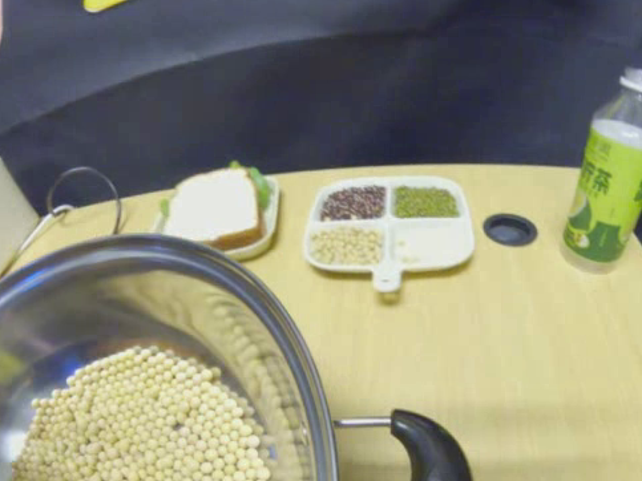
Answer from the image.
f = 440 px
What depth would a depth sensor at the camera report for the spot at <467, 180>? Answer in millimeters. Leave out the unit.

503

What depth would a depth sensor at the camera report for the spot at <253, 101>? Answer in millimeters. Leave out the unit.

619

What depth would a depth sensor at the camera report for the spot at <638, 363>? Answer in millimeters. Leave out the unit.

255

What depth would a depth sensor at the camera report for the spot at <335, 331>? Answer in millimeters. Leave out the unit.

339

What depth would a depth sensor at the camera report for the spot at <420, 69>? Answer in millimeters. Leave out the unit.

573

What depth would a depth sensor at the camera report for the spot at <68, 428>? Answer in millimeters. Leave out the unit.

199

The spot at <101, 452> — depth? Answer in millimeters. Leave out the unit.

185

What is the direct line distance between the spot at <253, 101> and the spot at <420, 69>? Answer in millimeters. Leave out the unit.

247

